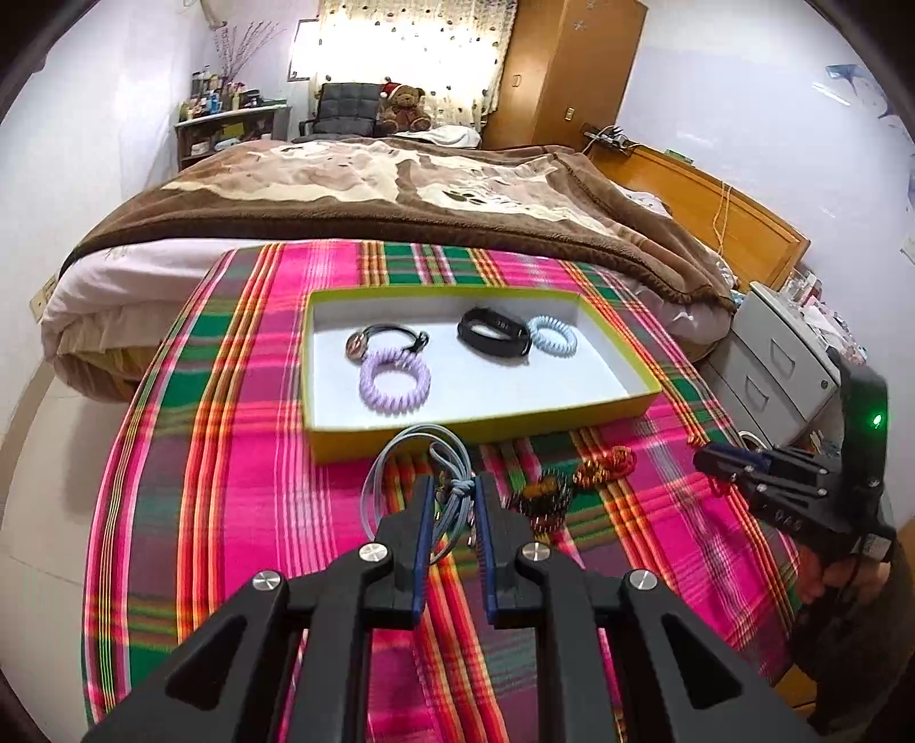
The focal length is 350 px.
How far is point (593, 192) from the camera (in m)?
1.214
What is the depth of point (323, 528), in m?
0.173
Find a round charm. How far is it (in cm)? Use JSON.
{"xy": [357, 344], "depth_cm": 26.0}
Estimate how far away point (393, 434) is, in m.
0.194
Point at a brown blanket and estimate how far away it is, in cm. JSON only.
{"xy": [525, 199], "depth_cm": 105.2}
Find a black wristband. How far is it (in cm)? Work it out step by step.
Pixel: (513, 344)
Edge pixels: (460, 319), (529, 350)
Size in the image = √((529 − 460)² + (350 − 319)²) = 76 px
Real size ≈ 6.9 cm
Distance from the camera = focal length × real size ÷ size in the image = 350 × 6.9 ÷ 76 = 31.8 cm
